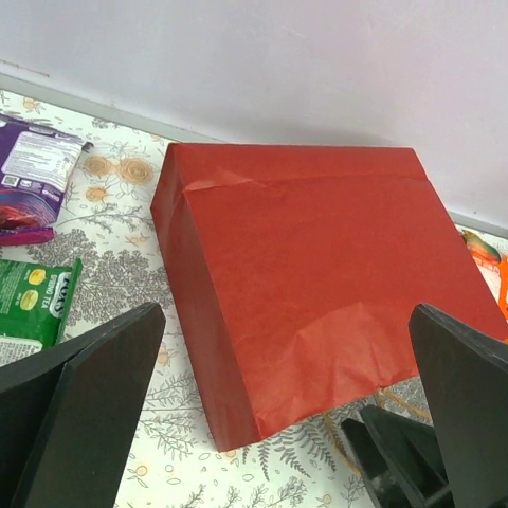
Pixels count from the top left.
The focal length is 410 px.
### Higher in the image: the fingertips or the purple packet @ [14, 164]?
the purple packet @ [14, 164]

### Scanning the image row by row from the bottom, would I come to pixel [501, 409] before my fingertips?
yes

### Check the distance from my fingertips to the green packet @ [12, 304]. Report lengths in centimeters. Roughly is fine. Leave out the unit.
30

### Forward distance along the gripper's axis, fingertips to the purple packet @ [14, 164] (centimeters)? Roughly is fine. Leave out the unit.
24

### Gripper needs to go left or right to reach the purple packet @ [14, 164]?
left

